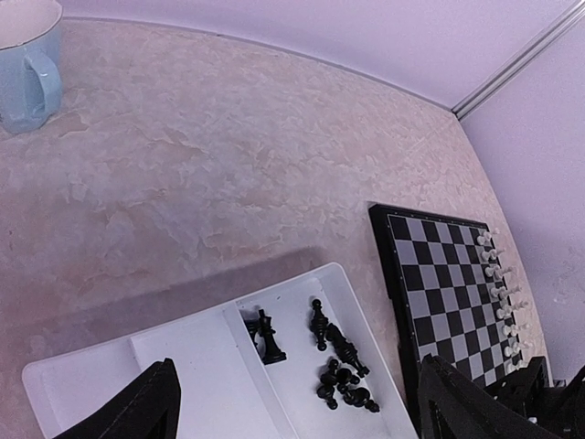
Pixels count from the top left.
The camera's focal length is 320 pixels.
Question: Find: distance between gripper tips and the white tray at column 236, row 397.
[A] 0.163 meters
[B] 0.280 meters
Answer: [A]

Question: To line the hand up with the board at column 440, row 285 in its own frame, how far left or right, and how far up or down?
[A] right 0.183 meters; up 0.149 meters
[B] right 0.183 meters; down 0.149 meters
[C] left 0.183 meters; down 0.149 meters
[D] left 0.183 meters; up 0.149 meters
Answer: [B]

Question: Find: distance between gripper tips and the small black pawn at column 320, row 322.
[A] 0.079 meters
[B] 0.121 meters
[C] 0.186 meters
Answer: [C]

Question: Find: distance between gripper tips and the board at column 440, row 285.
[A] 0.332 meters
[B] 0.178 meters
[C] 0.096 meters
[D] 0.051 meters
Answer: [A]

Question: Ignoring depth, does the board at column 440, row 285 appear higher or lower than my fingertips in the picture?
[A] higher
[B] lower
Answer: [A]

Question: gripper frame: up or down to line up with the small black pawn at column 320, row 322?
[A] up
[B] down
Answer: [B]

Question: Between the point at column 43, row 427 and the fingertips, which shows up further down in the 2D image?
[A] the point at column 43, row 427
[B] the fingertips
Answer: [A]

